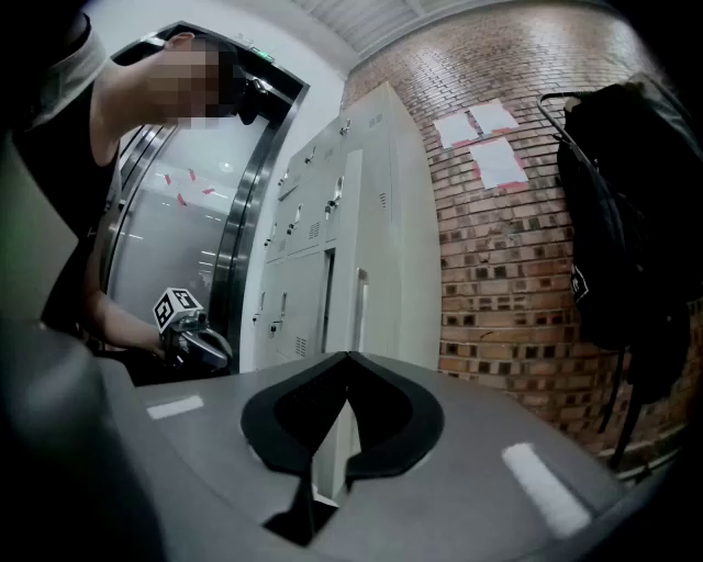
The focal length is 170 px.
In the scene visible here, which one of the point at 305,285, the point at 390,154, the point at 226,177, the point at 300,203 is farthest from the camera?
the point at 226,177

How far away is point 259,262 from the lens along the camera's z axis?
96.6 cm

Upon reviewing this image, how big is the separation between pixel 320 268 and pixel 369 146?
1.610 feet

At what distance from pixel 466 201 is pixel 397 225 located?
543 millimetres

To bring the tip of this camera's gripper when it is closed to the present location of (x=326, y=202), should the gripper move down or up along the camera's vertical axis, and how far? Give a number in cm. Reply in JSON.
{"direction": "up", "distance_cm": 35.4}

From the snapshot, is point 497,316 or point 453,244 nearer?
point 497,316

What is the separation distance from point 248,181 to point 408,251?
137.2cm

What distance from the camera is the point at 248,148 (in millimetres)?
1098

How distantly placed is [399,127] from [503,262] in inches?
26.12

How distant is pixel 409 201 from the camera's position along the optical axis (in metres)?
0.432

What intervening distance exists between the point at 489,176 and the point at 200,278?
5.596 ft

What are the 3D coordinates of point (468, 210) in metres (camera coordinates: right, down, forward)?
(0.530, -0.305, 0.632)

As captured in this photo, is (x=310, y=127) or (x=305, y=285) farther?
(x=310, y=127)

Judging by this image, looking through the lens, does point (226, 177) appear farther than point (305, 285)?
Yes

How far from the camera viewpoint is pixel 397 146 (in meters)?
0.433

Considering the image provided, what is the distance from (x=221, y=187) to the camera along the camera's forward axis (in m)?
0.956

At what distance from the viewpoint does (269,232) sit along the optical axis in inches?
40.26

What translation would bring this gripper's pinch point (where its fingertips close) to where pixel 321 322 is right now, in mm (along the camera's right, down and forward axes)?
(-89, 90, 406)

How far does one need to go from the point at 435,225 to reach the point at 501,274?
34.1cm

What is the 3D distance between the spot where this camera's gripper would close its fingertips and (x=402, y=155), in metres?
0.598

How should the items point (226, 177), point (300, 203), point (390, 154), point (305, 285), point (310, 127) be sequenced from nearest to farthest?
1. point (390, 154)
2. point (305, 285)
3. point (300, 203)
4. point (226, 177)
5. point (310, 127)

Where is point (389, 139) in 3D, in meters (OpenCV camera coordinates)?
(0.127, -0.464, 0.458)

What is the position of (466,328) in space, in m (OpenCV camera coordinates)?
(0.457, 0.205, 0.569)

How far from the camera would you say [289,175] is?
1027 mm

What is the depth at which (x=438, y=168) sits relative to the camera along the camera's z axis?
755 mm

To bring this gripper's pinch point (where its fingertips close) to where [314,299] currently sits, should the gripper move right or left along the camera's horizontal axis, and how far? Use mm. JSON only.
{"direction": "left", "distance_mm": 119}

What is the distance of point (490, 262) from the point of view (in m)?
0.548
